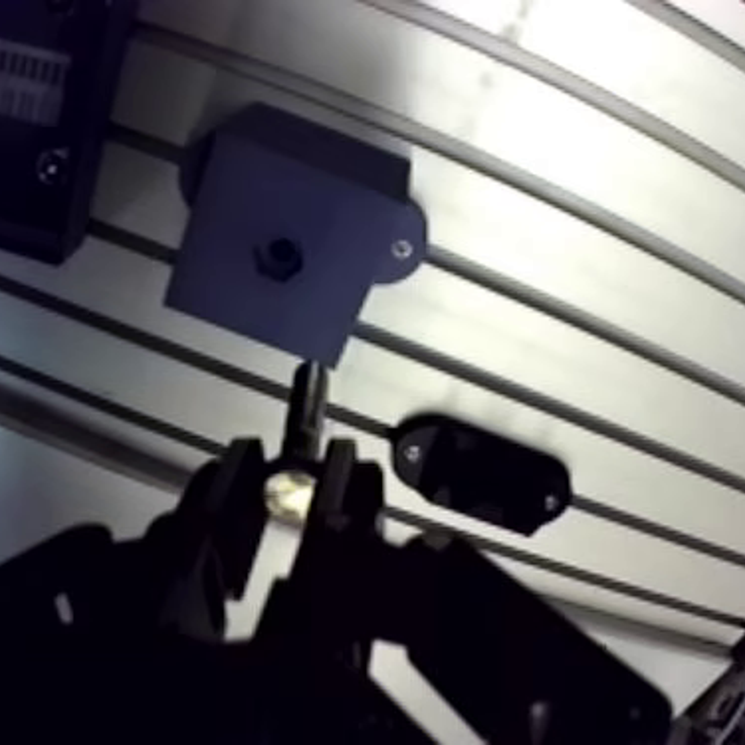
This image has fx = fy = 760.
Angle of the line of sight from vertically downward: 30 deg
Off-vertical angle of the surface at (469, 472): 37 deg
